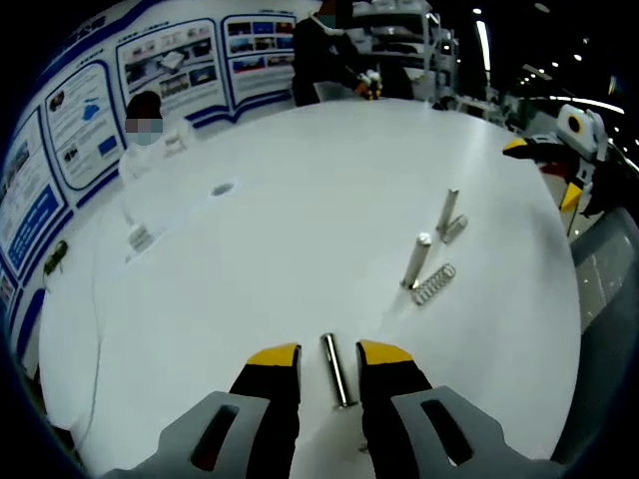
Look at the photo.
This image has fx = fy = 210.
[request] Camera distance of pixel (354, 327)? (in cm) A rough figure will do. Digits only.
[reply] 16
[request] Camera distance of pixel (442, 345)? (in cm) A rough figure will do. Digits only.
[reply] 14
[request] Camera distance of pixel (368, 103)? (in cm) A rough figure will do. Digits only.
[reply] 100
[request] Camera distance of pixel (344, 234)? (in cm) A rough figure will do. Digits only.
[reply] 23
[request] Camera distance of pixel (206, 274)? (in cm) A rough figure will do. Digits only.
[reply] 21
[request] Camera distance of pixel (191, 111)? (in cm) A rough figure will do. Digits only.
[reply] 133
